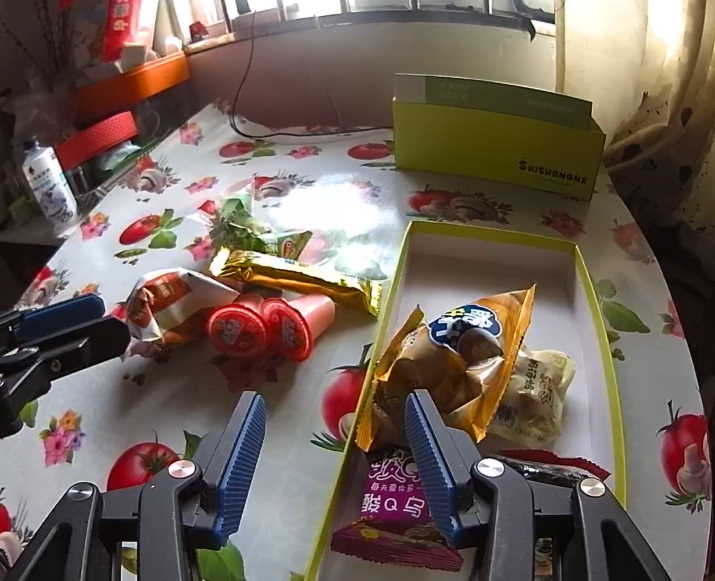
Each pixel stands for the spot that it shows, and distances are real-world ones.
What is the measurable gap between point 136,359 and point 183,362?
0.050 metres

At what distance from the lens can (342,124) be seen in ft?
2.399

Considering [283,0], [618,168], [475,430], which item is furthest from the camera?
[283,0]

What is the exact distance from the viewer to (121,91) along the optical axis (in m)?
0.561

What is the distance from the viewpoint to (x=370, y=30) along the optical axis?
1.884 feet

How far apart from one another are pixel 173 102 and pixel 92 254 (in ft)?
1.686

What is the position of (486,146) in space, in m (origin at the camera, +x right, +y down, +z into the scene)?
(0.163, -0.180, 0.401)

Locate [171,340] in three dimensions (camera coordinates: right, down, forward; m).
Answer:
(-0.137, 0.036, 0.237)

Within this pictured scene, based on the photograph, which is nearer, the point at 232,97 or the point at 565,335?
the point at 565,335

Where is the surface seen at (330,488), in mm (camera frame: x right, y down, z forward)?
(-14, 113, 183)

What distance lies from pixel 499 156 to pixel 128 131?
68.3cm

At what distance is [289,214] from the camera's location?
39.6 centimetres

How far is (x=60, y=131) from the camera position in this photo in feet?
1.883

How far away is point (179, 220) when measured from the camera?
41.9cm

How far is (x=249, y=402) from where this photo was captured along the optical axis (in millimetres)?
107

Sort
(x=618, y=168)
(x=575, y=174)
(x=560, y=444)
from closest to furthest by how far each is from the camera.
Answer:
(x=560, y=444) < (x=575, y=174) < (x=618, y=168)

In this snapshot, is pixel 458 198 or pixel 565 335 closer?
pixel 565 335

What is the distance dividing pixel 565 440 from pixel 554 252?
16.3 cm

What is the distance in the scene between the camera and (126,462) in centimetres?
19.2

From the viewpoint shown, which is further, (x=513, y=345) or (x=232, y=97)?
(x=232, y=97)

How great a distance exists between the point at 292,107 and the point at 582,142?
2.012ft

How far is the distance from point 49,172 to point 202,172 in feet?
0.941

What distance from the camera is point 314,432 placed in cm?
21.0
